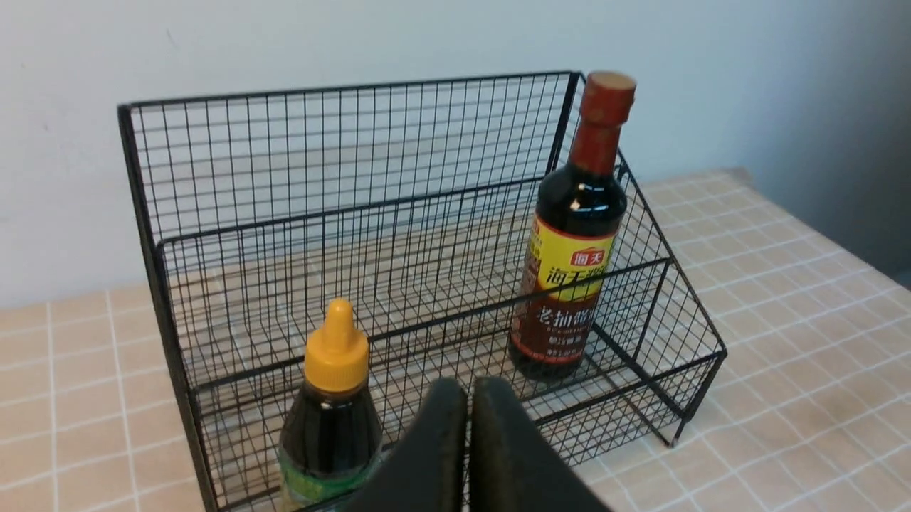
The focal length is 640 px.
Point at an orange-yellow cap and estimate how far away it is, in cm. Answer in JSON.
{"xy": [336, 353], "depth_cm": 30.9}
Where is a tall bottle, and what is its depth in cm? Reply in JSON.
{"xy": [580, 208], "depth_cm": 42.4}
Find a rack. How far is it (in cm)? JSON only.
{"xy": [321, 194], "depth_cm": 64.3}
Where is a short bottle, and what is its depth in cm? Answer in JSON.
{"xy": [330, 436], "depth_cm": 32.9}
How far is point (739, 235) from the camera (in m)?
0.847
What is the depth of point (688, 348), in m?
0.643
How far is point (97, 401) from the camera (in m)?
0.506
